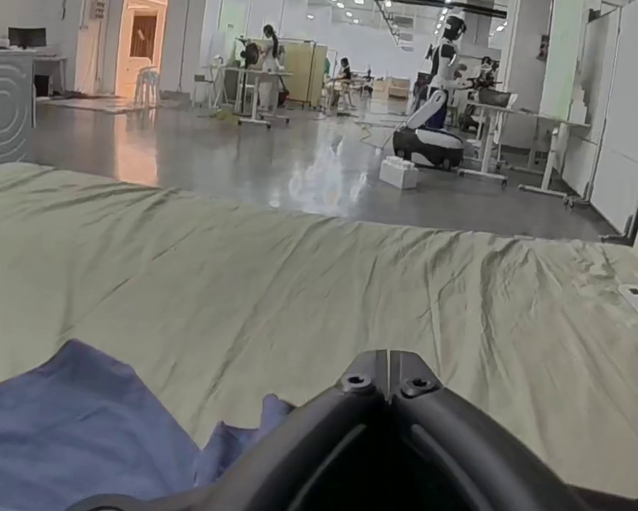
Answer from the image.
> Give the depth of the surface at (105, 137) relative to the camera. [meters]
Estimated at 4.024 m.
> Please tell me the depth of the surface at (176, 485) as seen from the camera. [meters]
The surface at (176, 485) sits about 0.326 m away.
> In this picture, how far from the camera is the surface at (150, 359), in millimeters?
Approximately 474 mm.
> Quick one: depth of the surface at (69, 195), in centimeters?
I'd estimate 92.5 cm.
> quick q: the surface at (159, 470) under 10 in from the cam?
no
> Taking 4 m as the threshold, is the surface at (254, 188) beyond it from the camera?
no
